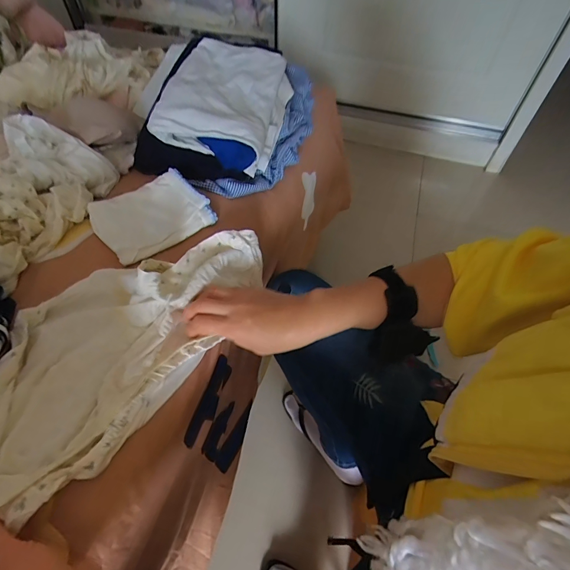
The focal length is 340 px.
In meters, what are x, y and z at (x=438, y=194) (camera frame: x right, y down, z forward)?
(0.688, -0.405, 1.538)

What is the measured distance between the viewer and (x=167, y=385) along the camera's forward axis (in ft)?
1.208

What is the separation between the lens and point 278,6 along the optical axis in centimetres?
129.6

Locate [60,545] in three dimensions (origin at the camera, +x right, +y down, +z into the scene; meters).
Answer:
(-0.186, 0.216, 0.285)

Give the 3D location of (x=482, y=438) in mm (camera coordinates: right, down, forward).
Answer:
(129, 100, 224)

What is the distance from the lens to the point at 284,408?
2.649ft

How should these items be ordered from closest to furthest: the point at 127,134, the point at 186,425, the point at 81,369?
the point at 81,369 → the point at 186,425 → the point at 127,134

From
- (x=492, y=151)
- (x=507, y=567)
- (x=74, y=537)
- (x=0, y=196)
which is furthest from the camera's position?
(x=492, y=151)

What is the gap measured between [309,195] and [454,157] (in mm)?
966

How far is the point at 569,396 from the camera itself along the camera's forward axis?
181 millimetres

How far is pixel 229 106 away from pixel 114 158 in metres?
0.194

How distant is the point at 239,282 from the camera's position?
0.445 metres

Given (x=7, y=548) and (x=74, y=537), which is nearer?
(x=7, y=548)

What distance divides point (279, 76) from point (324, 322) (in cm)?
43.3

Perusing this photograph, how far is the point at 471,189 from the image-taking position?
5.025 feet

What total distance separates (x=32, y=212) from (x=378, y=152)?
1326 millimetres

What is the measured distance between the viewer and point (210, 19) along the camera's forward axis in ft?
4.405

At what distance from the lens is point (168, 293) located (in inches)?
15.56

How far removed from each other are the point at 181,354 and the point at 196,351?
0.017m

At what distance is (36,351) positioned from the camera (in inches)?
13.87

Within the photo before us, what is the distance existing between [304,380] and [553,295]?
0.361 metres

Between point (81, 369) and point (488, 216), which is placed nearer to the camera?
point (81, 369)

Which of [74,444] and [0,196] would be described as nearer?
[74,444]
